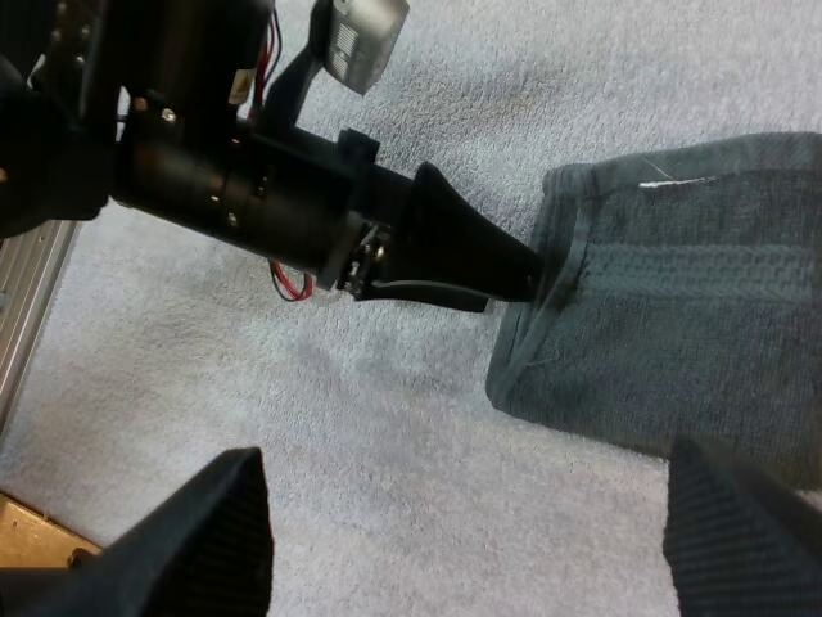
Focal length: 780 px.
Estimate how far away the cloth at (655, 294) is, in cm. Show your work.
Real size: about 15.3 cm
Edges: (655, 153), (655, 453)
Apparent size = 453 - 153 = 300 px
Depth = focal length * real size / apparent size = 780 * 15.3 / 300 = 39.8 cm
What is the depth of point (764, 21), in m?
0.395
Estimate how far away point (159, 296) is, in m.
0.584
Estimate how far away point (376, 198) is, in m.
0.308
